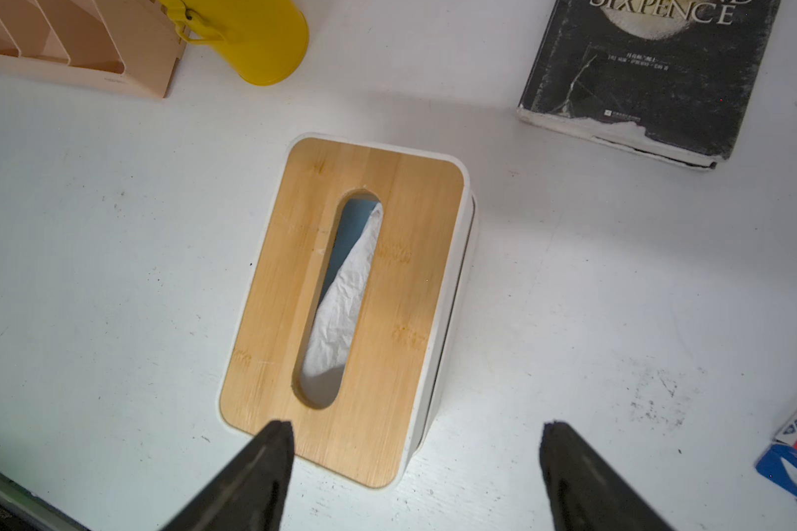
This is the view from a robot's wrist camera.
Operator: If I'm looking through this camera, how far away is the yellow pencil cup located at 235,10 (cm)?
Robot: 27.3 cm
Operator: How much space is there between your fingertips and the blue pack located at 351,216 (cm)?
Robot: 13.9 cm
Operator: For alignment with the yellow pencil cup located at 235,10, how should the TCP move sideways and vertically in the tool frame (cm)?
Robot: left: 14.7 cm and up: 13.0 cm
